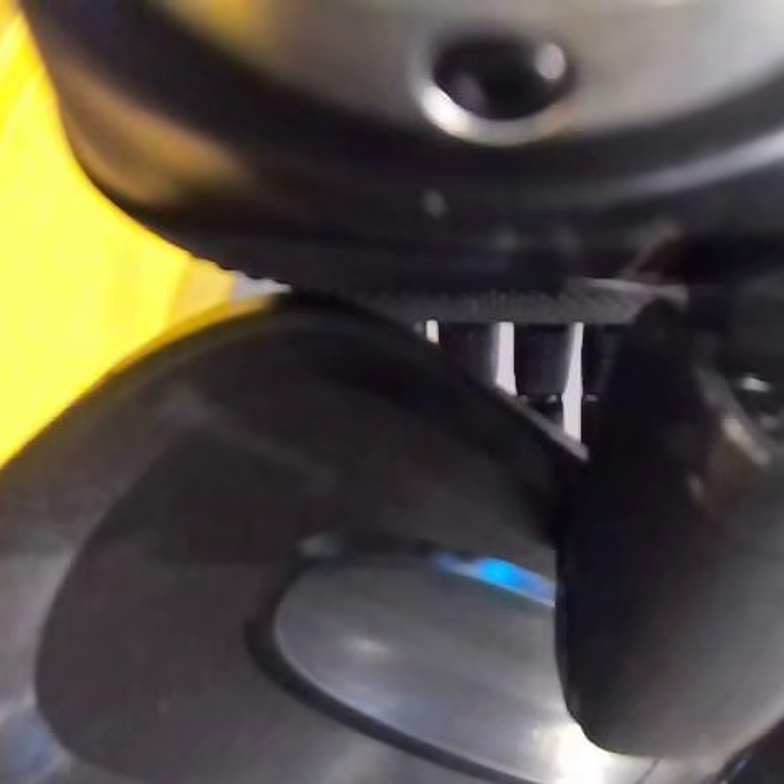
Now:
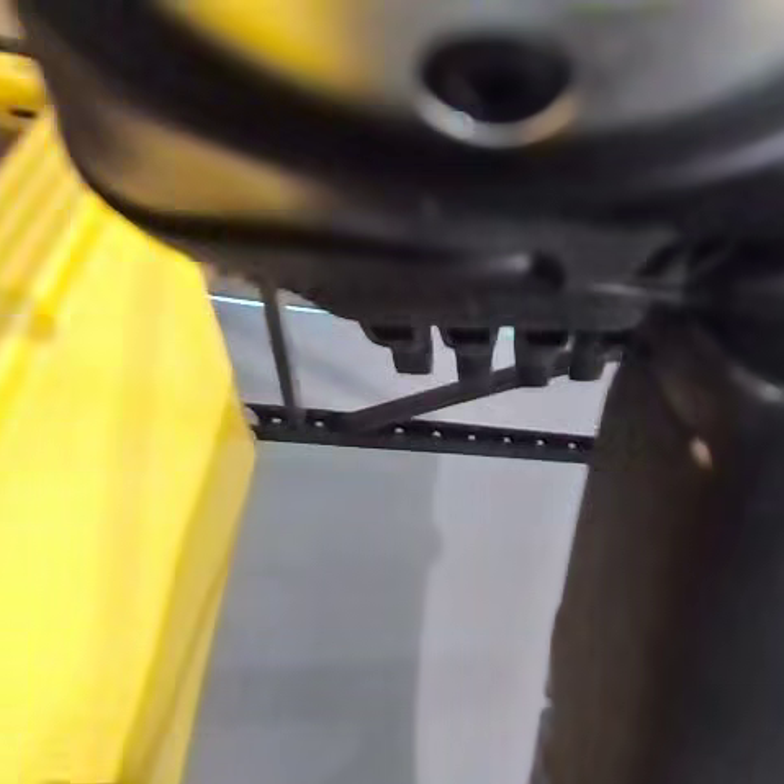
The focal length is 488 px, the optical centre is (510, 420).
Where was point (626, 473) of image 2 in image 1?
on the gripper
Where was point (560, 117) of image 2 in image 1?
moved
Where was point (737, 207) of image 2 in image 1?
on the gripper
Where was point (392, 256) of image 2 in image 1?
on the gripper
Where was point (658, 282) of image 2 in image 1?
on the gripper
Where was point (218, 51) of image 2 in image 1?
on the gripper
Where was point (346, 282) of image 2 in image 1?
on the gripper
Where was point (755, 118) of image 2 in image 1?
on the gripper
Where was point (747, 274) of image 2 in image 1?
on the gripper
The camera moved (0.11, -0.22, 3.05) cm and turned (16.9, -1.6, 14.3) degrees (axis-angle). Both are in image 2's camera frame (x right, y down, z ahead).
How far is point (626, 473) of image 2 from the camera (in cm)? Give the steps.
Same point in image 1: it moves with the camera, so can't triangulate
Depth by eye ≈ 5.7 cm
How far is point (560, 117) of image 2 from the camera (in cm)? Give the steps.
Same point in image 1: it moved, so can't triangulate
Depth by eye ≈ 3.7 cm
